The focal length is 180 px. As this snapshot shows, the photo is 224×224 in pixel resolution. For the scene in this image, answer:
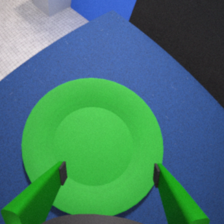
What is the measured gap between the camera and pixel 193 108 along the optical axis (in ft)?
1.122

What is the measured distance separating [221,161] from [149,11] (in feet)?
1.449

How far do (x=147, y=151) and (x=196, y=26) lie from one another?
0.347 meters

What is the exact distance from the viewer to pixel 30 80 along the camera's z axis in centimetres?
29.8

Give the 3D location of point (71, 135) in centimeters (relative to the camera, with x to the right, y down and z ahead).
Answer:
(-6.3, 3.8, 27.6)

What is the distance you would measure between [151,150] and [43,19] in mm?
1390

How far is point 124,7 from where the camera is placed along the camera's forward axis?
96.6 centimetres

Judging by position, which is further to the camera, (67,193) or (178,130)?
(178,130)

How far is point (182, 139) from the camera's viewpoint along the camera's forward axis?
0.314 meters

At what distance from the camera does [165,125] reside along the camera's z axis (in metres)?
0.317

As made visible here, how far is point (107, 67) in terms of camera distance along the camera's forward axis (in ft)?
1.103

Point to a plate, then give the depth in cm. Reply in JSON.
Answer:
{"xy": [94, 145], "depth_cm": 27.8}

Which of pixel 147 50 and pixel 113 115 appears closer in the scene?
pixel 113 115

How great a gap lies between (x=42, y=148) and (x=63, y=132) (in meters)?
0.042

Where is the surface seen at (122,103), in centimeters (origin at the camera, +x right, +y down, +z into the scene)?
(1.8, -1.5, 30.3)

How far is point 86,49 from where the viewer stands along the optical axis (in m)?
0.342

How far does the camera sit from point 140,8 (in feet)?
1.567
